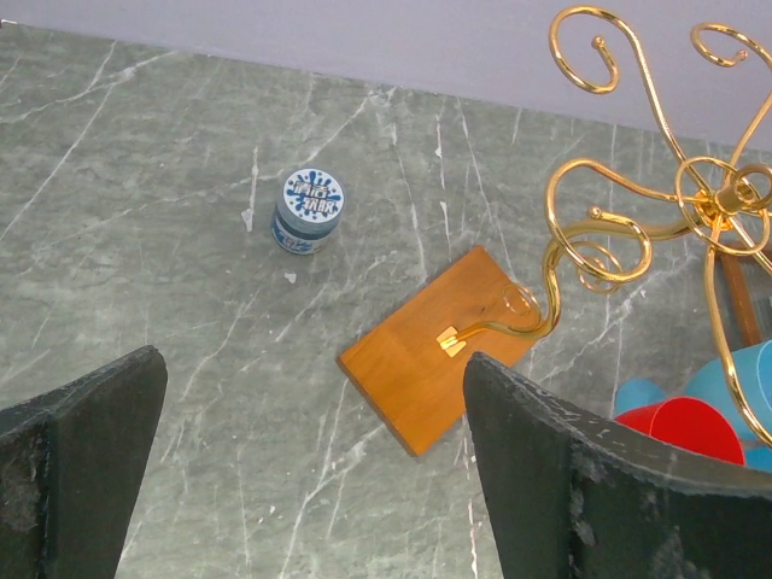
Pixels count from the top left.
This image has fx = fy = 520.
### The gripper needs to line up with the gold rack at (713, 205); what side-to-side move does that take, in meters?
The left/right gap between the gripper fingers and the gold rack measures 0.195m to the right.

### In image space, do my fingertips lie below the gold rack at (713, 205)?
Yes.

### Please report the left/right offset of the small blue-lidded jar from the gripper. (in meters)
For the fingers to line up with the small blue-lidded jar, the hand should shift 0.021m to the left.

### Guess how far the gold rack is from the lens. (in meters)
Seen from the camera, the gold rack lies at a depth of 0.258m.

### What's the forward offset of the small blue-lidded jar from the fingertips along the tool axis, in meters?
Moving straight along its axis, the tool tip reaches the level of the small blue-lidded jar after 0.288m.

